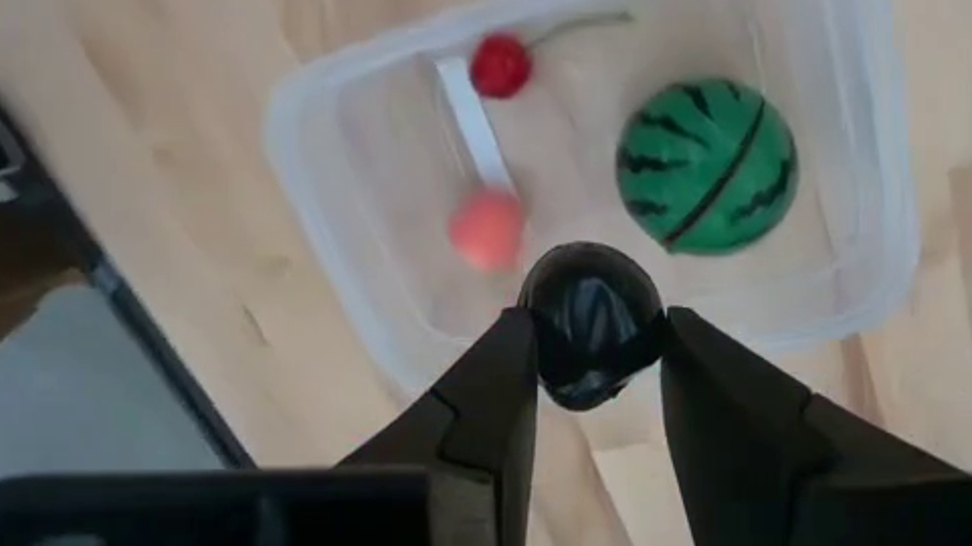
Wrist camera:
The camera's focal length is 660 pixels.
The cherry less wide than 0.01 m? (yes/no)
No.
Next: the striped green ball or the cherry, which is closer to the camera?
The striped green ball.
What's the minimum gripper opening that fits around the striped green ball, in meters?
0.057 m.
